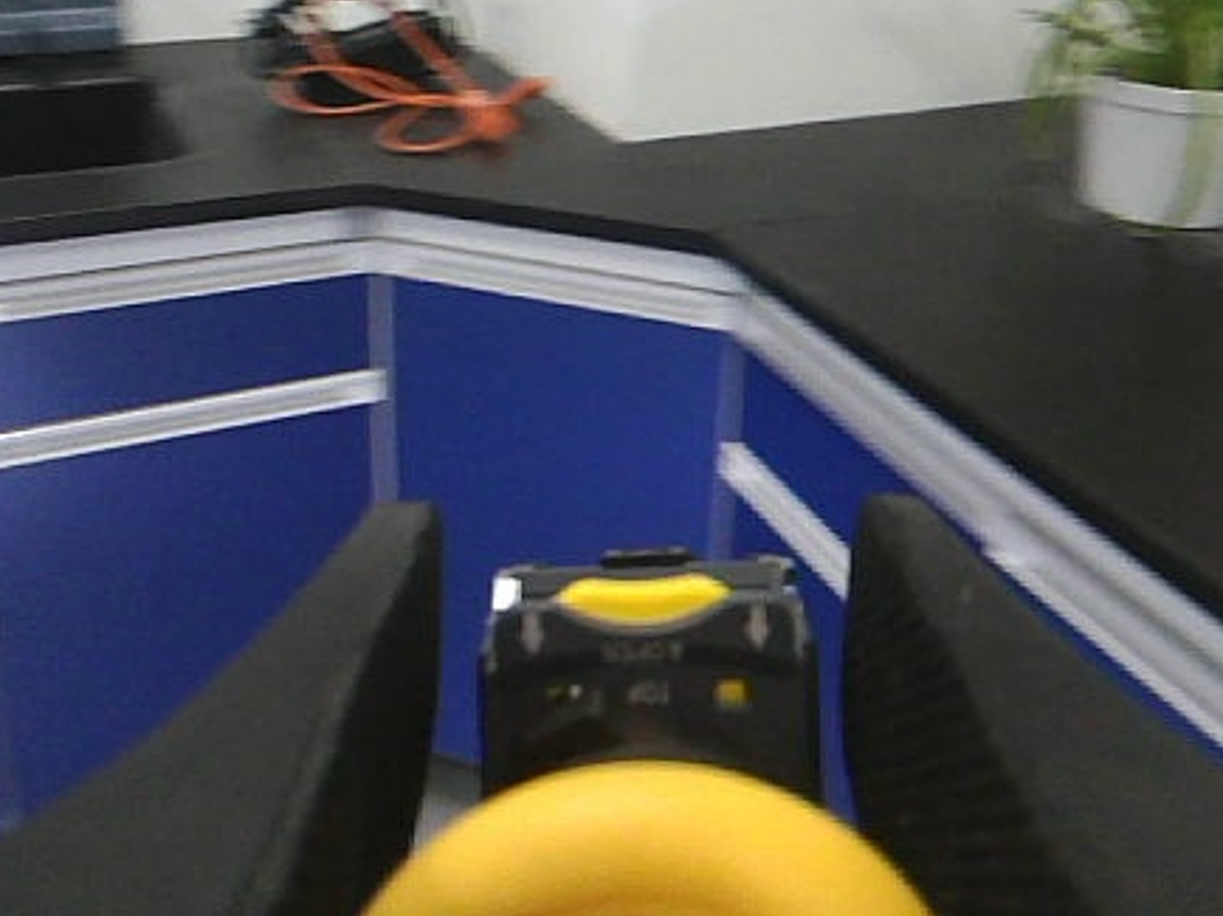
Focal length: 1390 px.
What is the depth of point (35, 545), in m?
1.139
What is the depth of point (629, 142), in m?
1.528
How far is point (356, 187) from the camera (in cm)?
113.8
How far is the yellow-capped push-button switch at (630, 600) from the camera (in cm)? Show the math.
Physical size ≈ 1.3 cm
Endpoints: (562, 604), (725, 596)
Size in the image = √((725 - 562)² + (604 - 596)²) = 163 px
Distance = focal length × physical size / size in the image = 1390 × 1.3 / 163 = 11.1 cm
